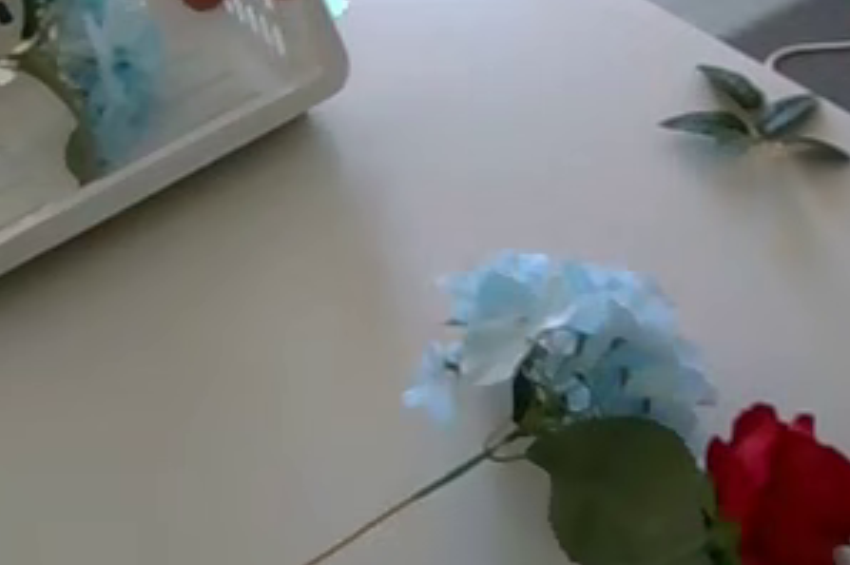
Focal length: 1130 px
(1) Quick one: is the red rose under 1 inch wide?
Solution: No
